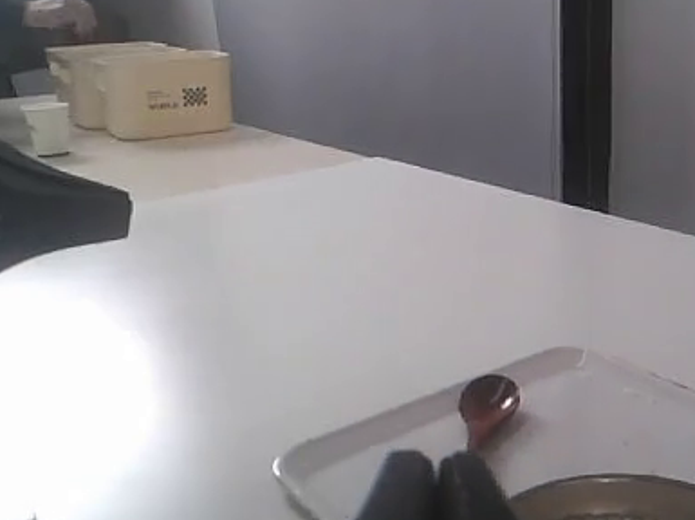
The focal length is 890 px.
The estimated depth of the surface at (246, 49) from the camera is 2.638 m.
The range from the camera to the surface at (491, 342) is 0.701 m.
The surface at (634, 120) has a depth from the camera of 1.473 m.
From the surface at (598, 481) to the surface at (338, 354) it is 0.336 m.
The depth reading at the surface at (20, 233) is 0.476 m.
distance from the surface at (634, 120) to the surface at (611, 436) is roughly 1.042 m
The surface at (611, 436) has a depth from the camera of 0.544 m.
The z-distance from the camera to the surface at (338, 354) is 0.704 m.
